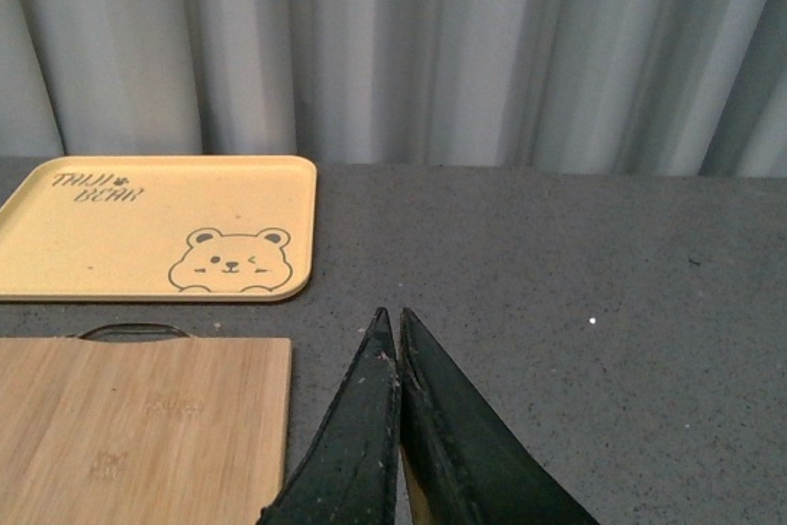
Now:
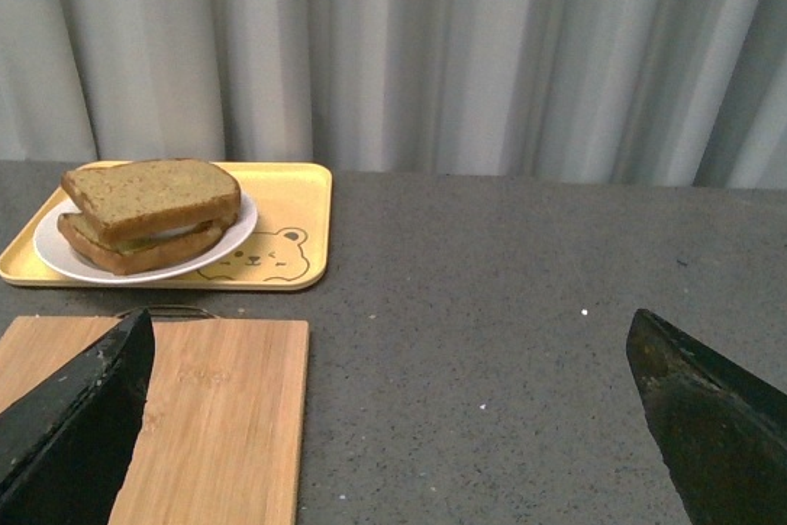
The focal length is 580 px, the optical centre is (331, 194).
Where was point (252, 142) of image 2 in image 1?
[231, 134]
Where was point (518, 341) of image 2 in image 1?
[521, 356]
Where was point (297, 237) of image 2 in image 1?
[279, 239]
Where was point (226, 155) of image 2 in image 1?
[203, 147]
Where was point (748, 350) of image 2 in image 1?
[771, 361]
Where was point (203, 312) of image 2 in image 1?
[175, 329]
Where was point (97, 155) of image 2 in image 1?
[64, 150]
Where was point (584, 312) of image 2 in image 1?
[592, 321]
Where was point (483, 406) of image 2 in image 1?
hidden
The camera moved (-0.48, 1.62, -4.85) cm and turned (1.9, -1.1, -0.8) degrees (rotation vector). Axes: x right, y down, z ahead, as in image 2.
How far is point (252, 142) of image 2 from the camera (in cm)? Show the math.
Match in image 1: (231, 134)
Lens distortion: small
With the camera's turn undone = (231, 134) rotated by (-1.9, 1.1, 0.8) degrees = (243, 152)
Disparity in y = 152 - 142 = 10 px
Pixels from centre = 152 - 194 = -42 px
Depth = (focal length * move down - pixels from centre * move ahead) / disparity = (580 * 1.62 - (-42) * (-4.85)) / 10 = (939.6 - 203.7) / 10 = 735.9 / 10 = 73.6 cm
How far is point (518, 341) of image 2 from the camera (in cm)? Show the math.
Match in image 1: (521, 356)
Lens distortion: small
With the camera's turn undone = (521, 356) rotated by (-1.9, 1.1, 0.8) degrees = (533, 381)
Disparity in y = 381 - 341 = 40 px
Pixels from centre = 381 - 194 = 187 px
Depth = (focal length * move down - pixels from centre * move ahead) / disparity = (580 * 1.62 - 187 * (-4.85)) / 40 = (939.6 - (-906.95)) / 40 = 1846.55 / 40 = 46.2 cm
